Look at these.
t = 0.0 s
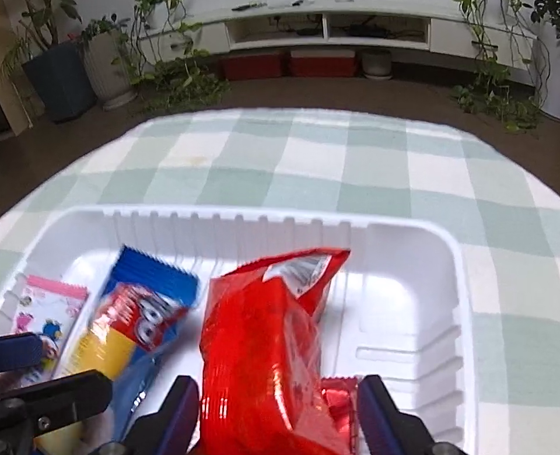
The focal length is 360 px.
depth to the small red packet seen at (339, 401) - 12.7 centimetres
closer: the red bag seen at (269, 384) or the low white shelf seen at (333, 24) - the red bag
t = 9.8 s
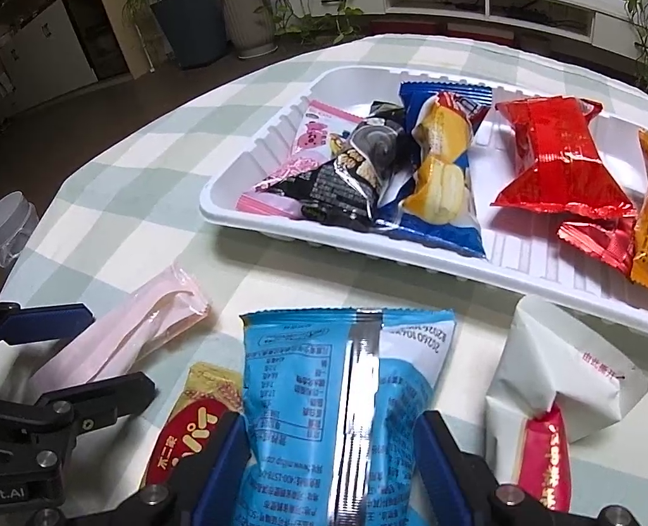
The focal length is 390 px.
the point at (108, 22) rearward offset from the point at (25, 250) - 182.7 centimetres
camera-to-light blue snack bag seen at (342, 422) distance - 10.0 centimetres
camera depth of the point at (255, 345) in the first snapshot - 12.1 centimetres
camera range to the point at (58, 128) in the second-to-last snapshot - 198.2 centimetres
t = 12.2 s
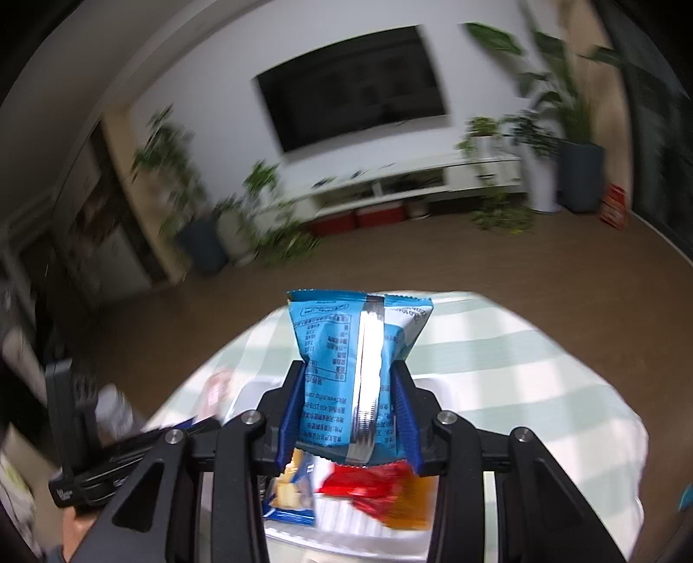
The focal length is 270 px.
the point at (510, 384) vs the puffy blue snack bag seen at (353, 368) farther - the point at (510, 384)
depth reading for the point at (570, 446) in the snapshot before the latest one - 11.2 centimetres
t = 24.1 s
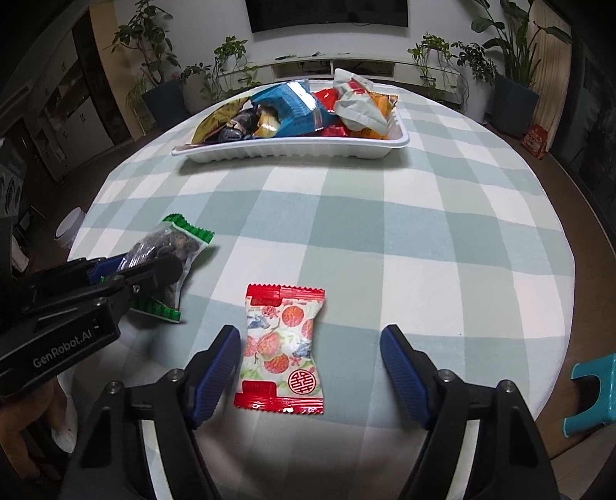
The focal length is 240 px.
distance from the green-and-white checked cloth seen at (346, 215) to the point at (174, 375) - 15.5 centimetres
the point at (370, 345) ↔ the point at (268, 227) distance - 11.5 centimetres
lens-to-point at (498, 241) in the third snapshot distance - 137.8 centimetres
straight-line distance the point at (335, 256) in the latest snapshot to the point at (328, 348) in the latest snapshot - 6.2 centimetres
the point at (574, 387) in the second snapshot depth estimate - 9.5 centimetres
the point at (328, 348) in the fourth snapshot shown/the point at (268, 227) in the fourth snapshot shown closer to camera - the point at (328, 348) in the fourth snapshot shown
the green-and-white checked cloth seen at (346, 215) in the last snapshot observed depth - 17.8 centimetres
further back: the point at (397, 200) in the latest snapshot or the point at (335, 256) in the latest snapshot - the point at (397, 200) in the latest snapshot
